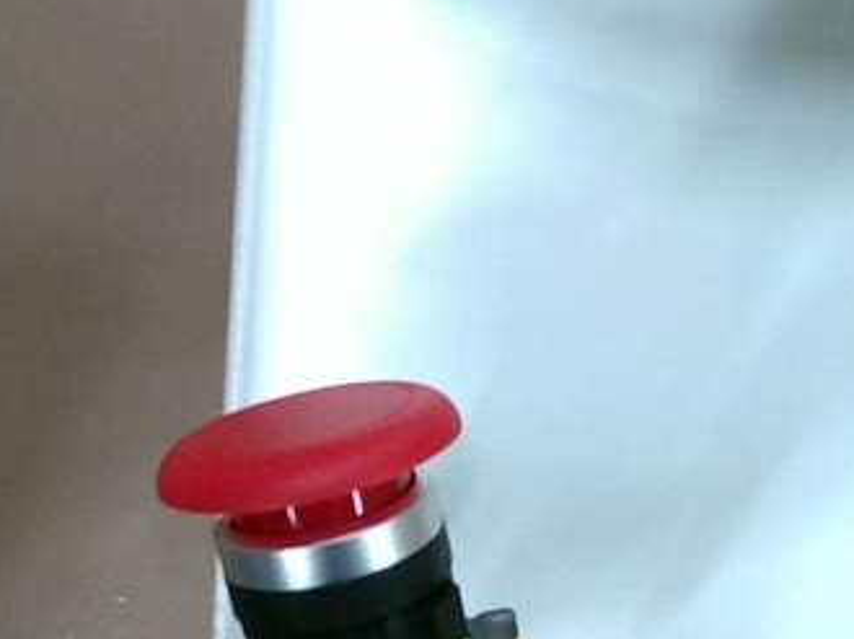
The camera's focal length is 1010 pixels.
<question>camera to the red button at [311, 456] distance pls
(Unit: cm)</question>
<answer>Close to 12.6 centimetres.</answer>
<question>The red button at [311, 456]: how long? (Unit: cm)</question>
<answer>Probably 3.9 centimetres.</answer>
